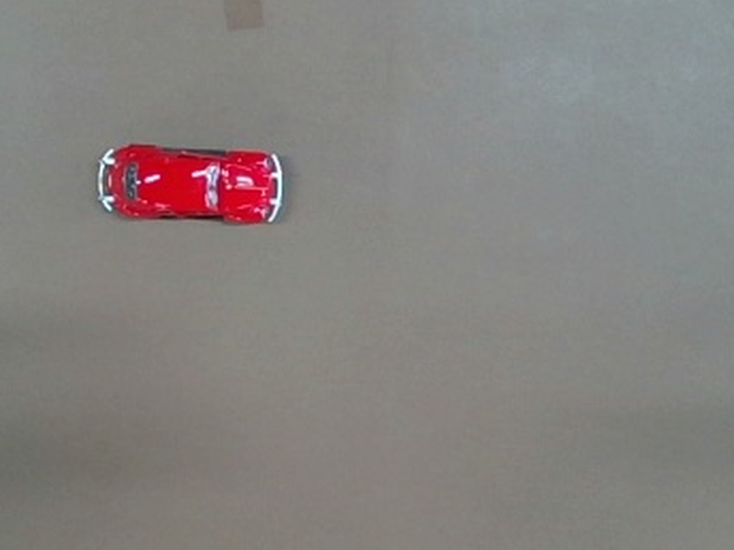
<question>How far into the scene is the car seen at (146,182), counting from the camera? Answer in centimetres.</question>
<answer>51.6</answer>
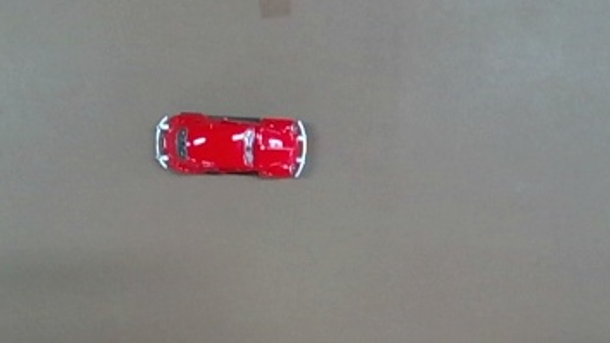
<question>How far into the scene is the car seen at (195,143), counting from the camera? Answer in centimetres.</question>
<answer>50.7</answer>
